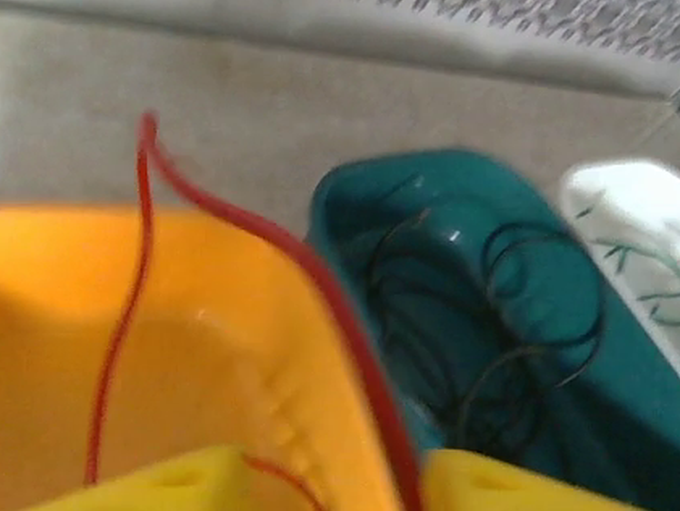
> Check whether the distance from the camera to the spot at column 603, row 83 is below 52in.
yes
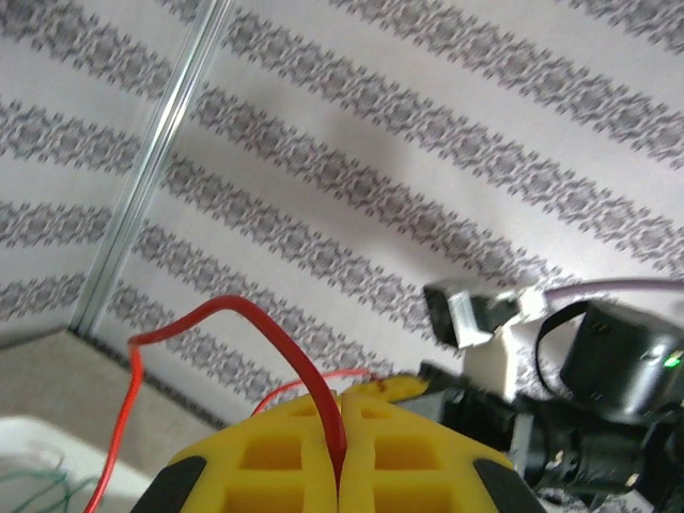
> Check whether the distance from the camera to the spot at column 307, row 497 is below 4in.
yes
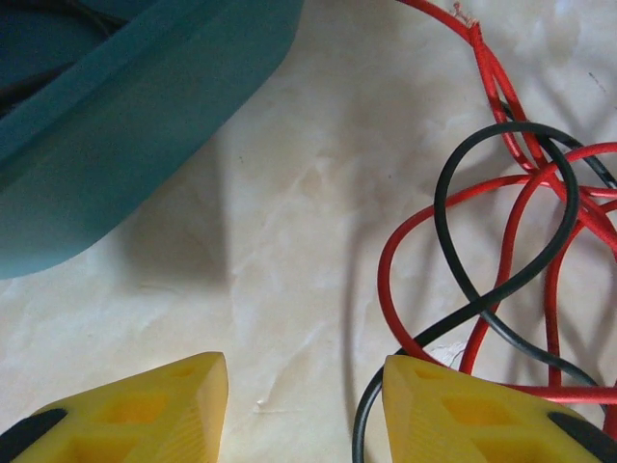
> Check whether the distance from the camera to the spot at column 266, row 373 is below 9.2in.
yes
